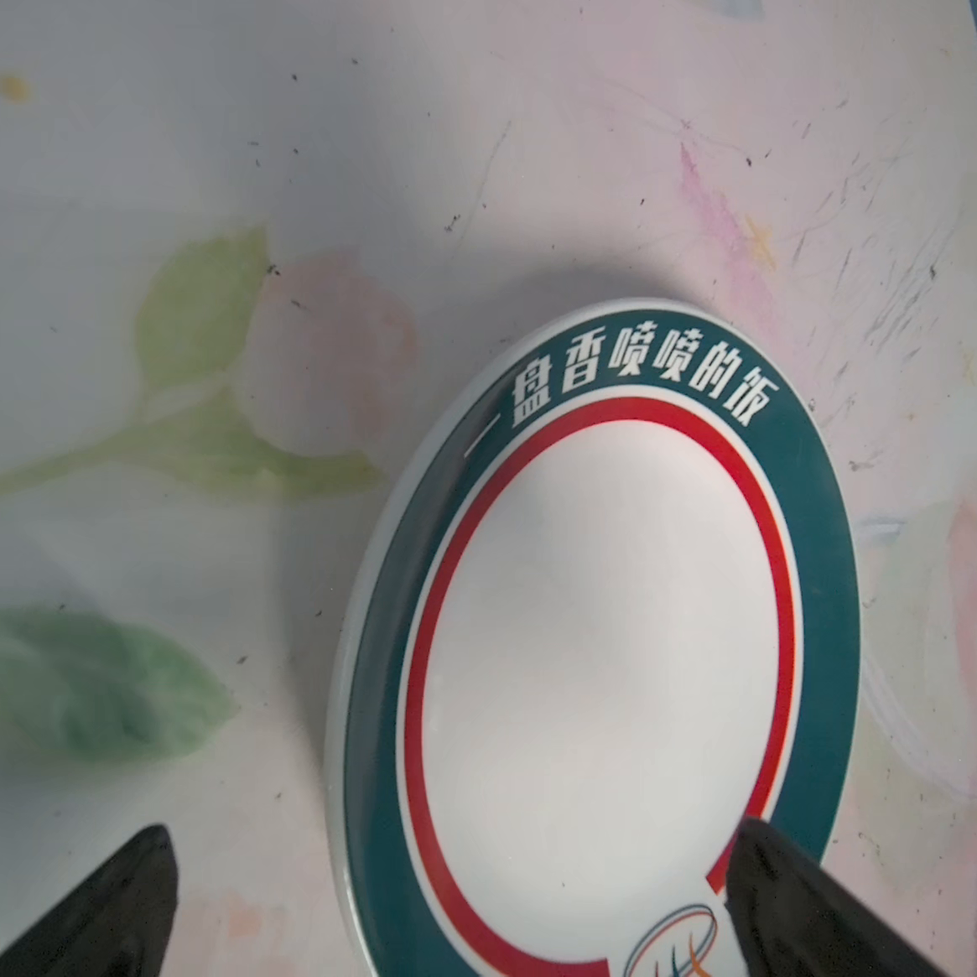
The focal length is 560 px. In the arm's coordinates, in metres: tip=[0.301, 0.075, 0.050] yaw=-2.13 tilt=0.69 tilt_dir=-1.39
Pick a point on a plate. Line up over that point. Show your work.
Plate: pixel (601, 643)
Where the gripper would land: (378, 785)
Gap right in the picture ≈ 0.078 m
Gap up in the picture ≈ 0.016 m
Picture right, in the arm's axes = (cos(yaw), sin(yaw)) = (cos(-2.13), sin(-2.13)) = (-0.531, -0.848)
Picture up, in the arm's axes = (-sin(yaw), cos(yaw)) = (0.848, -0.531)
Move = gap right × picture right + gap up × picture up = 0.078 × (-0.531, -0.848) + 0.016 × (0.848, -0.531) = (-0.028, -0.075) m
Goal = tip + move = (0.301, 0.075) + (-0.028, -0.075) = (0.273, 0.000) m
Length of the move = √((-0.028)² + (-0.075)²) = 0.080 m
Lined up to begin with (within 0.02 m)? 0.080 ≥ 0.02, so no
